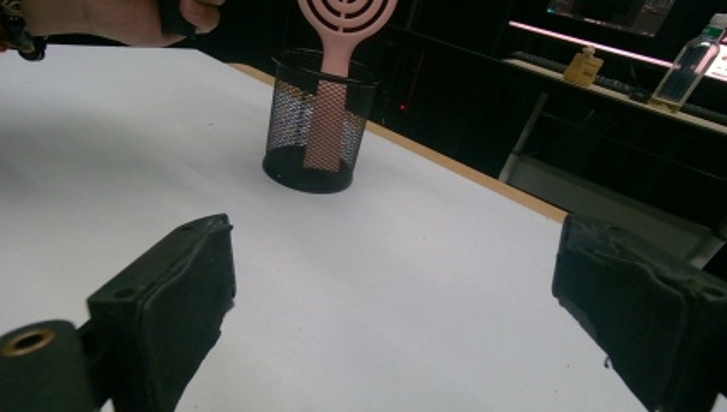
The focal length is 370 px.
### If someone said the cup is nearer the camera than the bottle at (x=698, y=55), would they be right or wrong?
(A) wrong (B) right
(B)

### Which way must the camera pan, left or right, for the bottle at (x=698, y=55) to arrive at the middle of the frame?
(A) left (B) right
(B)

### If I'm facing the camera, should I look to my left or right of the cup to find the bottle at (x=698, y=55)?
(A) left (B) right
(A)

